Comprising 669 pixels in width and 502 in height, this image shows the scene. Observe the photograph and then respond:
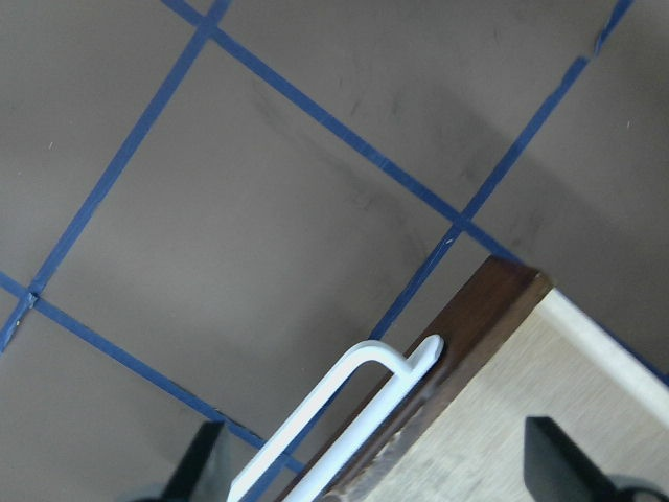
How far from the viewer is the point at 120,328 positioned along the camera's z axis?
37.5 cm

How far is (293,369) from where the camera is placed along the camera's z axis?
0.39 meters

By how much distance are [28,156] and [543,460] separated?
1.234 feet

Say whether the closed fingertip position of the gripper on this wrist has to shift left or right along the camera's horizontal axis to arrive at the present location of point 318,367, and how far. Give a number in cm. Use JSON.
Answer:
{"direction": "left", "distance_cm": 2.9}

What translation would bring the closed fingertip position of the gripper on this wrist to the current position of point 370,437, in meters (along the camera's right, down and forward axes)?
(0.004, 0.032, 0.074)

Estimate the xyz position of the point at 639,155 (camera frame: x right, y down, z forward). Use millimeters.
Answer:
(238, -74, 384)

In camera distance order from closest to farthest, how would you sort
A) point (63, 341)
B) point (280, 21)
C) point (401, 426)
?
point (401, 426)
point (280, 21)
point (63, 341)

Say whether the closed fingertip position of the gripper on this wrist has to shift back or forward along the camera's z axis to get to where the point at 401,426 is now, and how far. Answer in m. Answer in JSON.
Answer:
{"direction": "forward", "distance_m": 0.056}

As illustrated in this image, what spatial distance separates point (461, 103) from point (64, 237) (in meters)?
0.32

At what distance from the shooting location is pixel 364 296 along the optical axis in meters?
0.39

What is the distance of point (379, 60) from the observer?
35.6cm

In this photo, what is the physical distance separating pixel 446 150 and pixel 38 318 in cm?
33.8

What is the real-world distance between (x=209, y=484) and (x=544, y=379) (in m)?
0.22

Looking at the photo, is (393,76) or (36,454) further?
(36,454)

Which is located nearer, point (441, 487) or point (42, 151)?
point (441, 487)

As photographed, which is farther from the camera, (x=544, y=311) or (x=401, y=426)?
(x=544, y=311)

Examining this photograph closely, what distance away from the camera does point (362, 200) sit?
0.37 metres

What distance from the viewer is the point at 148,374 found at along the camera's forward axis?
1.254 ft

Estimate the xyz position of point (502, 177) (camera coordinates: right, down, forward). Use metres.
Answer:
(0.126, -0.055, 0.378)

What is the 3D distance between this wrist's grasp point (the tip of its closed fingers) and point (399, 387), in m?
0.09

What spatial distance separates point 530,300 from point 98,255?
30.7 centimetres

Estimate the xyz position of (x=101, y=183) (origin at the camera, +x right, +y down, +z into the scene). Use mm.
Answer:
(-176, -48, 356)

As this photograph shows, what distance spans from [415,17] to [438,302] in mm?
218

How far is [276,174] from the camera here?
364 mm

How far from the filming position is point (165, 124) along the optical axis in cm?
35.2

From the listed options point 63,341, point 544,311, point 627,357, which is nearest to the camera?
point 627,357

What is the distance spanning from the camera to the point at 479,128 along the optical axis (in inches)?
14.57
